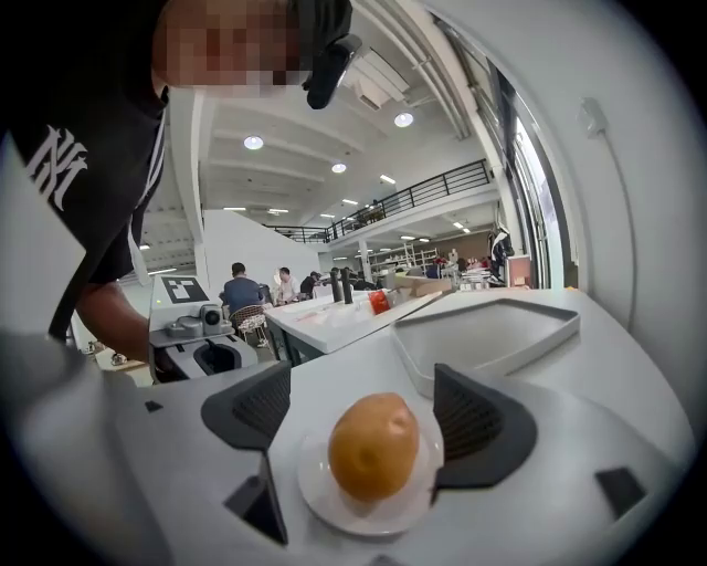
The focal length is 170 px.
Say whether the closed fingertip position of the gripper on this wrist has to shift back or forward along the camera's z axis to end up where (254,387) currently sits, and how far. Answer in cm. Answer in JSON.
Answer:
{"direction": "back", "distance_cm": 5.5}

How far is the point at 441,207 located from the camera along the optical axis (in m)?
4.156

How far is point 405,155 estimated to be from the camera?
14.502 feet

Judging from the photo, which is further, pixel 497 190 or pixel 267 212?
pixel 267 212

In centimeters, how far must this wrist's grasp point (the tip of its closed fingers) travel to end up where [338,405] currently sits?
15.3

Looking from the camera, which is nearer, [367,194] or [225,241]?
[225,241]

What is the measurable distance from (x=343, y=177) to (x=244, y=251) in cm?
416.3

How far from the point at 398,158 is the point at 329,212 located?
3402 millimetres

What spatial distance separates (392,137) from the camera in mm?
4257

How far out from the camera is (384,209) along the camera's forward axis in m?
5.570

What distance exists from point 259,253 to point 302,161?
3.254 m

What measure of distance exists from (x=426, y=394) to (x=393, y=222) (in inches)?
218.81

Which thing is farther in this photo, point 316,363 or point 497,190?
point 497,190

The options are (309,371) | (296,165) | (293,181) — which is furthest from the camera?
(293,181)

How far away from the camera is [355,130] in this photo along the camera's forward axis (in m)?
3.856

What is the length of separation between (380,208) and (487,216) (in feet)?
12.606

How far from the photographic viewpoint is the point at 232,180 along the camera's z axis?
425.0cm

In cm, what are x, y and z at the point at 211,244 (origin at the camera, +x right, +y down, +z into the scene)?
(-342.7, -89.6, 319.8)

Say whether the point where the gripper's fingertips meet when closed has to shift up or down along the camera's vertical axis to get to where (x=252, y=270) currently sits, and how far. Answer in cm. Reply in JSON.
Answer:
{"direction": "up", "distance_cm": 37.0}

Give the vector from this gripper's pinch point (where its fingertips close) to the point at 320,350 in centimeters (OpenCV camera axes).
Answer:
(-8.1, 12.3, 29.7)

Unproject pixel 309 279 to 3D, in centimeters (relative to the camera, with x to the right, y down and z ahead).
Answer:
(-111.1, -7.9, 399.0)

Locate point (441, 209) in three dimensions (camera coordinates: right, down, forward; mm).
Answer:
(2430, -2059, 4179)

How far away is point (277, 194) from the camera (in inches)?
231.80

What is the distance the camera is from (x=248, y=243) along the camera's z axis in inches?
155.02

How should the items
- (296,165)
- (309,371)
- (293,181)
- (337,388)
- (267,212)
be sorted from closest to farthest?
(337,388), (309,371), (296,165), (293,181), (267,212)

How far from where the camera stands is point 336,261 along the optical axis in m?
7.498

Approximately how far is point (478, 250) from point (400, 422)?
734.9 cm
